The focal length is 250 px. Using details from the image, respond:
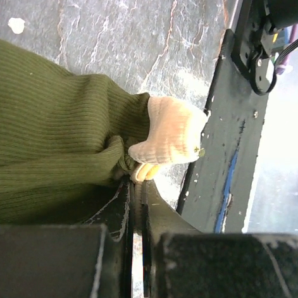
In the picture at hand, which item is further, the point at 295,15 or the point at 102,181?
the point at 295,15

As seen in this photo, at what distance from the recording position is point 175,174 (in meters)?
0.19

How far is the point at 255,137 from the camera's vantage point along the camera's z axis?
0.954 ft

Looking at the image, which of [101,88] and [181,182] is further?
[181,182]

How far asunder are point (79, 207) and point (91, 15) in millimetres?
105

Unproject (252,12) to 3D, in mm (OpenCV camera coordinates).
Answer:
(110, -145, 265)

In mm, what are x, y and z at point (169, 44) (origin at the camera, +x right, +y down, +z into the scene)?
(15, -78, 186)

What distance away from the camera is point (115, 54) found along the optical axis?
0.490 feet

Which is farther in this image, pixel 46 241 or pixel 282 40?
pixel 282 40

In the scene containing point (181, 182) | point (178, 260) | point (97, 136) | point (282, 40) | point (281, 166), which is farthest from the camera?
point (281, 166)

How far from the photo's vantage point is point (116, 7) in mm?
149

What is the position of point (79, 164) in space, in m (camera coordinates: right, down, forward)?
(-0.026, 0.006, 0.093)

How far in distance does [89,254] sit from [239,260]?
19 mm

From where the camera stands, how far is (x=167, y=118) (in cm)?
12.2

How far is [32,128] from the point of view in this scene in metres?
0.09

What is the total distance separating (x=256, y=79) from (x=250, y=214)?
0.15 m

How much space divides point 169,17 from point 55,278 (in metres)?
0.19

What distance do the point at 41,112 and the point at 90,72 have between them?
2.03 inches

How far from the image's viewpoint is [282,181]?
36.6 cm

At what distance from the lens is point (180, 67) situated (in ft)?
0.64

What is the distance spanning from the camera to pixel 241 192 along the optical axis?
269 mm

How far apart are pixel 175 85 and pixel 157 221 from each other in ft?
0.43

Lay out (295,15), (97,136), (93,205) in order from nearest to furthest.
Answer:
1. (97,136)
2. (93,205)
3. (295,15)
